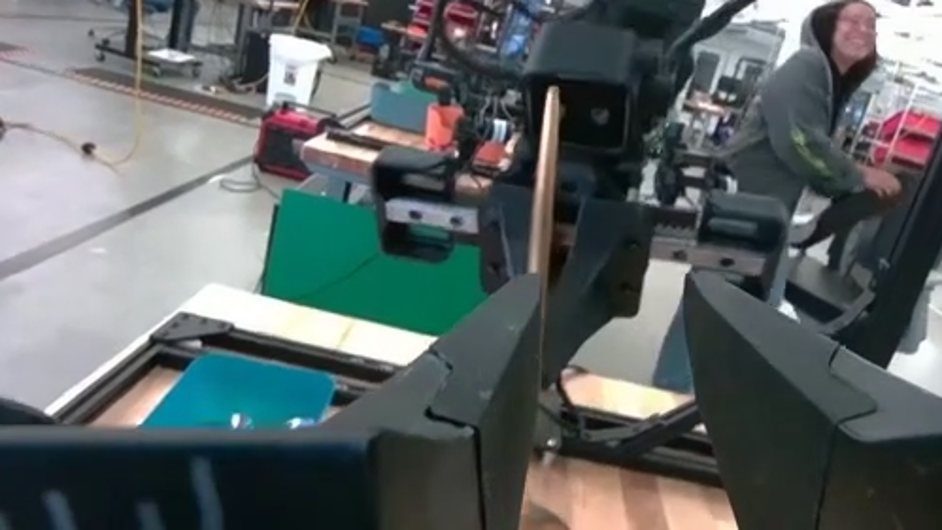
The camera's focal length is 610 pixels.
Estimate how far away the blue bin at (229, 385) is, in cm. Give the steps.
Real size ≈ 5.3 cm
Edge pixels: (239, 357), (239, 414)
Size in the image = 414 − 357 = 57 px
Depth = focal length × real size / size in the image = 610 × 5.3 / 57 = 56.7 cm
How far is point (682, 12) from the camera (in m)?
0.29
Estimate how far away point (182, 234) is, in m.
2.75
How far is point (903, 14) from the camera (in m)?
4.28
